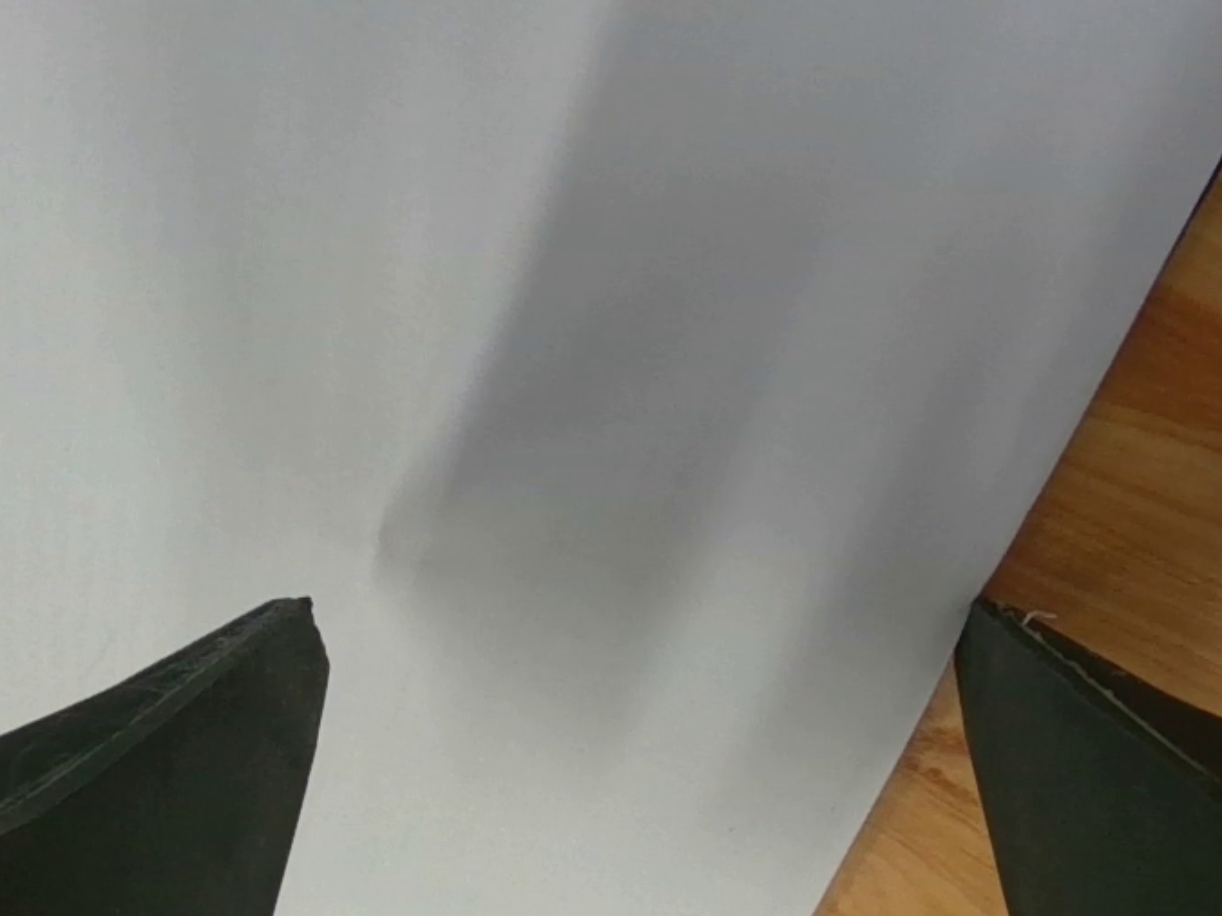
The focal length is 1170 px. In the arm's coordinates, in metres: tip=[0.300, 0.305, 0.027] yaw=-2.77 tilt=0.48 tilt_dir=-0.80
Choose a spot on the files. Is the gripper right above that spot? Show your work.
Files: pixel (180, 201)
Going straight down, the gripper lands at: (653, 587)
Gap right in the picture ≈ -0.060 m
Gap up in the picture ≈ 0.051 m
Picture right, in the arm's axes = (cos(yaw), sin(yaw)) = (cos(-2.77), sin(-2.77)) = (-0.932, -0.363)
Picture up, in the arm's axes = (-sin(yaw), cos(yaw)) = (0.363, -0.932)
Move = gap right · picture right + gap up · picture up = -0.060 · (-0.932, -0.363) + 0.051 · (0.363, -0.932) = (0.074, -0.026) m
Goal = tip + move = (0.300, 0.305) + (0.074, -0.026) = (0.374, 0.279) m
Distance to move = √(0.074² + (-0.026)²) = 0.078 m
Lined up (within 0.02 m)? 0.078 ≥ 0.02, so no
